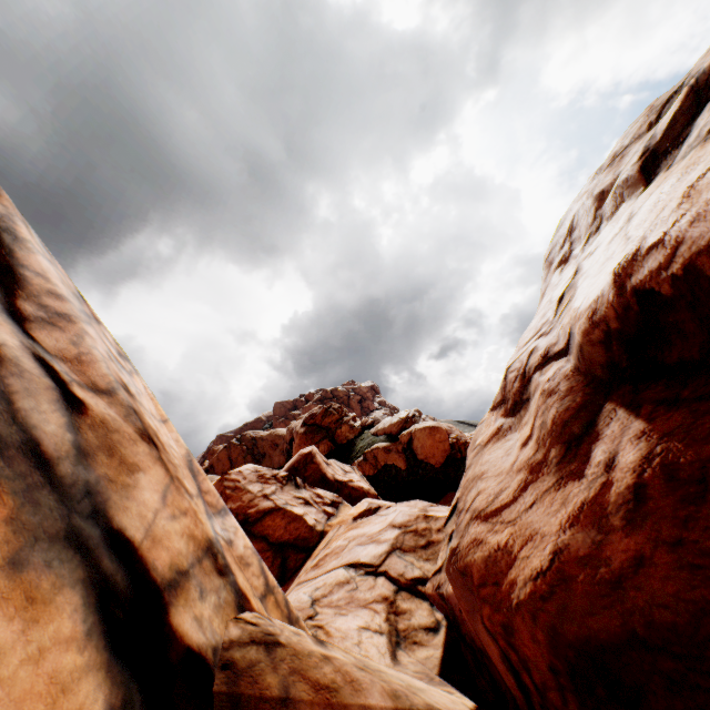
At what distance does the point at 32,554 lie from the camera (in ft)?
10.3

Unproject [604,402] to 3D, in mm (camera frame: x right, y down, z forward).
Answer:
(3971, 752, 5660)

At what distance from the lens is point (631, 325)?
5.28m

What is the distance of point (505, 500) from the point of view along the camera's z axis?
21.0ft

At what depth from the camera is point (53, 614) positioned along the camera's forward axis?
120 inches

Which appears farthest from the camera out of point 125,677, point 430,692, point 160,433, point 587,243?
point 587,243

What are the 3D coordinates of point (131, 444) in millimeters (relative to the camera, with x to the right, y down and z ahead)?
(-3348, 1337, 5316)

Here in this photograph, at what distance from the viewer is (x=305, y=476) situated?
2311 cm

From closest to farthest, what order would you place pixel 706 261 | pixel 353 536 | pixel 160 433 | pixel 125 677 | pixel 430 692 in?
pixel 125 677
pixel 706 261
pixel 430 692
pixel 160 433
pixel 353 536

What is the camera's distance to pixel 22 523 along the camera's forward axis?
3207 mm

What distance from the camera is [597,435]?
539cm

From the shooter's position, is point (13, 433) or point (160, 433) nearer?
point (13, 433)

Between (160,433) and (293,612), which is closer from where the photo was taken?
(160,433)

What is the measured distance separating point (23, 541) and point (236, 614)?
3522 mm

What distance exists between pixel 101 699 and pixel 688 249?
24.9 feet

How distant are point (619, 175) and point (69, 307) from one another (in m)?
13.4

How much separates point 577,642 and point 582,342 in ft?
14.0

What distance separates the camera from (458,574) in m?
6.30

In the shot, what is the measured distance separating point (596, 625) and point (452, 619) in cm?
418

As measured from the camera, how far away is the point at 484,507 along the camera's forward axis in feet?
22.1

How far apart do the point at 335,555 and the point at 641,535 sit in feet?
36.0

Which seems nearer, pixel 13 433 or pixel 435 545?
pixel 13 433

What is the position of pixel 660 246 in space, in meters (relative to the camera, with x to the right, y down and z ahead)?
(4.05, -1.43, 4.70)
